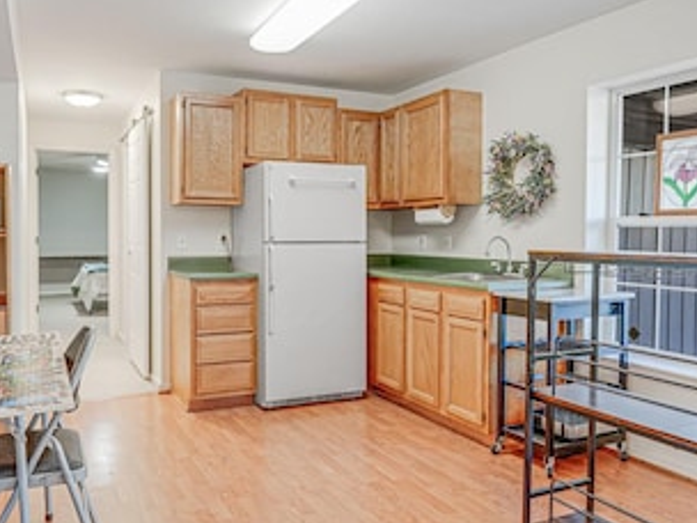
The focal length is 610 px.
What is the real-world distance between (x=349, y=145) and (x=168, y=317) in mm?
1976

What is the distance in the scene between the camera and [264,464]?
3253 mm

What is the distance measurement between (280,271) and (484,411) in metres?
1.59

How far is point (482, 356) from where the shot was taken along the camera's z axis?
3618 millimetres

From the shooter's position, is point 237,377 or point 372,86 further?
point 372,86

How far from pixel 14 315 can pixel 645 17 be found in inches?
159

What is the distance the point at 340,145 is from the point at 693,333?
108 inches

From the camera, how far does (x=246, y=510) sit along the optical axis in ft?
8.93

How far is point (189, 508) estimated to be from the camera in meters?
2.72

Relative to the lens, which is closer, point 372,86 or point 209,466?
point 209,466

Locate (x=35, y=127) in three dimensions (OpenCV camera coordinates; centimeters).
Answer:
(-338, -145, 628)

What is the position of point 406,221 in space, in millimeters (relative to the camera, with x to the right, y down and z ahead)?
(477, -353, 5299)

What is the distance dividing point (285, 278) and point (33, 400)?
8.34 ft

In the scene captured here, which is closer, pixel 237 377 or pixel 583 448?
pixel 583 448

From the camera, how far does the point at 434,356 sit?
400 cm

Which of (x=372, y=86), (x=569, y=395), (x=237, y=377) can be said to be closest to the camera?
(x=569, y=395)

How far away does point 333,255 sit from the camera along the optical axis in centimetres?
434

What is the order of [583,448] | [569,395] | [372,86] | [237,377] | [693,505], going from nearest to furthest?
[569,395] < [693,505] < [583,448] < [237,377] < [372,86]

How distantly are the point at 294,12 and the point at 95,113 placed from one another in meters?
3.77

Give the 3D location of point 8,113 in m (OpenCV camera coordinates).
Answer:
(-2.23, -0.97, 3.80)

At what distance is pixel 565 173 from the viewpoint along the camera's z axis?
3761mm

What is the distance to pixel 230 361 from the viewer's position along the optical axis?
13.9ft

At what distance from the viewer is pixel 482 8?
3.35m
